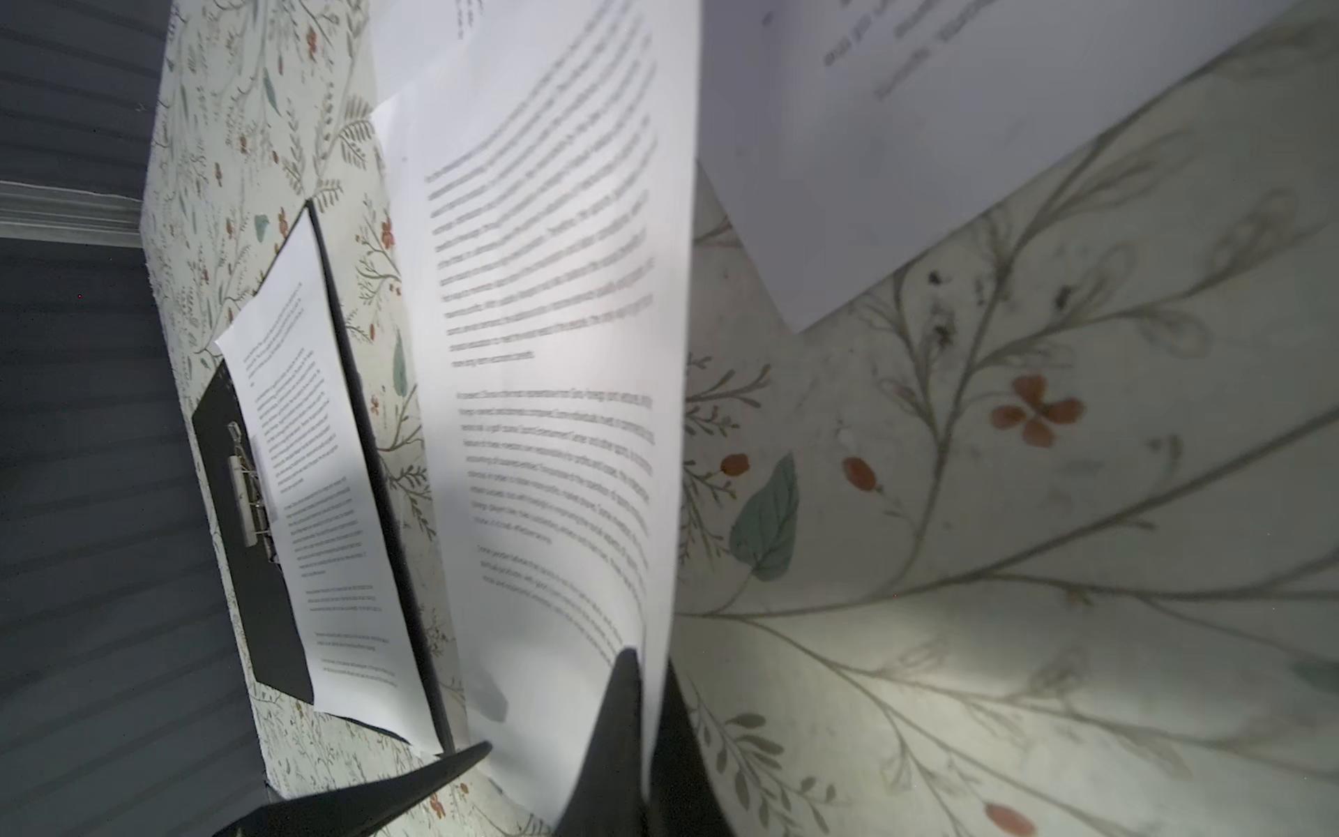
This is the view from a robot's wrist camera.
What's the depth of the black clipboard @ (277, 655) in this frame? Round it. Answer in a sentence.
The black clipboard @ (277, 655) has a depth from the camera of 46 cm.
